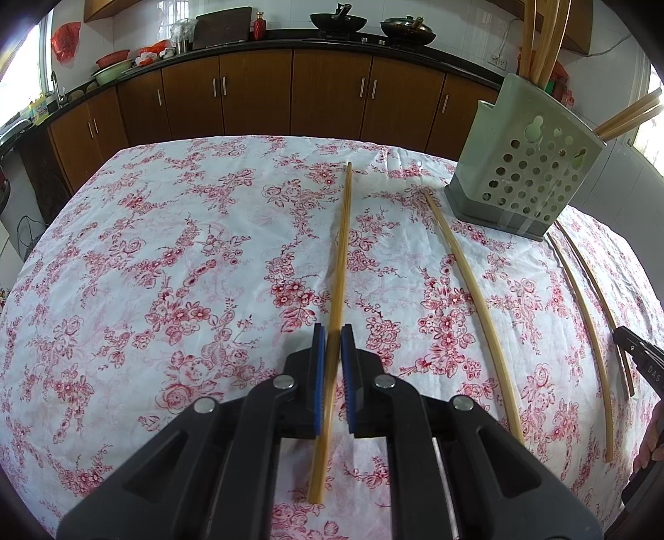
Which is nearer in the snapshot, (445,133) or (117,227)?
(117,227)

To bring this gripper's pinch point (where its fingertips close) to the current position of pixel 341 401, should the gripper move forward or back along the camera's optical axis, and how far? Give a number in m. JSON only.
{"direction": "back", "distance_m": 0.021}

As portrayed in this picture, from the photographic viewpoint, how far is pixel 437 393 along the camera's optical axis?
114mm

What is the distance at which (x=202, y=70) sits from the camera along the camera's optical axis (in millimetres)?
879

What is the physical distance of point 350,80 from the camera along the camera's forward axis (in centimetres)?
98.0

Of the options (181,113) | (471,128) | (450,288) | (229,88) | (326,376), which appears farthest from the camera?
(181,113)

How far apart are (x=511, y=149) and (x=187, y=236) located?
10.14 inches

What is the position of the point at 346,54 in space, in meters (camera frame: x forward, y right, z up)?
(0.867, 0.074, 1.009)

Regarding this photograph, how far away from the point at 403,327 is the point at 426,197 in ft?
0.463

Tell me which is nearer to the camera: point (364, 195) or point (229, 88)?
point (364, 195)

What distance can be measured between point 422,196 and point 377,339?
0.509 ft

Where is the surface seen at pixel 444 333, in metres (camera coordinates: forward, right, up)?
(0.137, 0.067, -0.037)

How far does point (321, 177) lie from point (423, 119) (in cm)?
123.6

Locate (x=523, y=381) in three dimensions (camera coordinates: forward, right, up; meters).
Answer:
(0.116, 0.124, -0.071)

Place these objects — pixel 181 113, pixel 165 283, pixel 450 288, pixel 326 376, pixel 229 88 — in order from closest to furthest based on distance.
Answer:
1. pixel 326 376
2. pixel 165 283
3. pixel 450 288
4. pixel 229 88
5. pixel 181 113

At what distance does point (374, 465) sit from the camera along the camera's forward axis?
90 mm

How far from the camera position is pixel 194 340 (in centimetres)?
11.9

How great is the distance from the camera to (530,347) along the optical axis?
132mm

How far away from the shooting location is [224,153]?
24.8cm

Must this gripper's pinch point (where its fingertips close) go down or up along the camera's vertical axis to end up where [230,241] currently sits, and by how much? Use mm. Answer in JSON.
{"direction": "up", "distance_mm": 55}

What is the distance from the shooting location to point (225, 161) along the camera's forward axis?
9.30 inches

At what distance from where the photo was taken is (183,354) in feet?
0.370

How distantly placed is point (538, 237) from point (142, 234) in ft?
1.262

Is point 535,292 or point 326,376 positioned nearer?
point 326,376

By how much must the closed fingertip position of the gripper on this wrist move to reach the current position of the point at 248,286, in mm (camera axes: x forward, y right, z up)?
(14, -48, 26)

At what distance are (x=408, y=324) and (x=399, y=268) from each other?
0.136ft

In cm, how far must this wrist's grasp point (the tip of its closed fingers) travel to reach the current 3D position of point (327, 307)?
1.8
